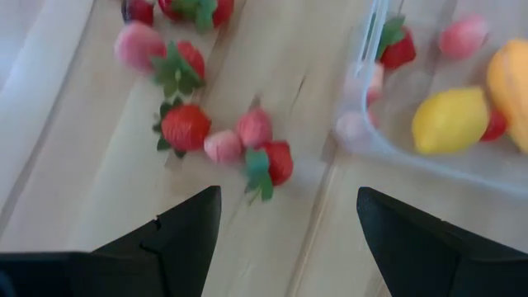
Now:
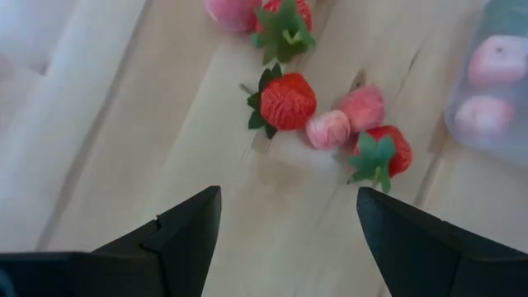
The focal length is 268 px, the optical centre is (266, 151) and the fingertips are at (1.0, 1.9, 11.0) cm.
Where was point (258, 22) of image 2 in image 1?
[154, 66]
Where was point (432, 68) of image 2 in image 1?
[317, 89]
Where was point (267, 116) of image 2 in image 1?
[169, 140]
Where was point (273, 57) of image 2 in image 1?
[175, 91]
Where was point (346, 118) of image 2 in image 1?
[234, 137]
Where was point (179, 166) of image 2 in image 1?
[105, 184]
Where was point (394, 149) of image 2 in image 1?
[268, 163]
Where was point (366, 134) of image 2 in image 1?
[252, 150]
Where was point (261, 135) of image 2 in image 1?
[173, 155]
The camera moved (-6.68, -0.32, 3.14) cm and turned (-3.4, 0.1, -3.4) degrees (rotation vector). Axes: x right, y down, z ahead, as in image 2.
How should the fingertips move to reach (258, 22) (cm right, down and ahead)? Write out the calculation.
In image 1: (154, 66)
Lens distortion: small
With the camera's turn undone = (154, 66) rotated by (3.4, -0.1, 3.4) degrees = (157, 41)
Parallax in x = 157 − 258 = -101 px
Pixels from centre = 157 − 266 = -109 px
Depth = (focal length × move right − pixels from centre × move ahead) ÷ parallax = (268 × (-6.68) − (-109) × 3.14) ÷ (-101) = (-1790.24 − (-342.26)) ÷ (-101) = -1447.98 ÷ (-101) = 14.3 cm
Right of the camera = (x − centre x) × depth ÷ focal length = (258 − 266) × 14.3 ÷ 268 = -0.4 cm
Down from the camera = (y − centre y) × depth ÷ focal length = (22 − 151) × 14.3 ÷ 268 = -6.9 cm
From the fingertips = (right, down, depth) − fingertips = (-0.4, -6.9, 14.3) − (1.0, 1.9, 11.0) = (-1.4, -8.8, 3.3) cm
Between the fingers? no
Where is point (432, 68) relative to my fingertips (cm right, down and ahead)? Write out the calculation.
In image 1: (317, 89)
Lens distortion: small
With the camera's turn undone = (317, 89) rotated by (3.4, -0.1, 3.4) degrees = (321, 75)
Parallax in x = 321 − 432 = -111 px
Pixels from centre = 321 − 266 = 55 px
Depth = (focal length × move right − pixels from centre × move ahead) ÷ parallax = (268 × (-6.68) − 55 × 3.14) ÷ (-111) = (-1790.24 − 172.7) ÷ (-111) = -1962.94 ÷ (-111) = 17.7 cm
Right of the camera ≈ 11.1 cm
Down from the camera ≈ -5.6 cm
From the fingertips = (right, down, depth) − fingertips = (11.1, -5.6, 17.7) − (1.0, 1.9, 11.0) = (10.1, -7.5, 6.7) cm
Between the fingers? no
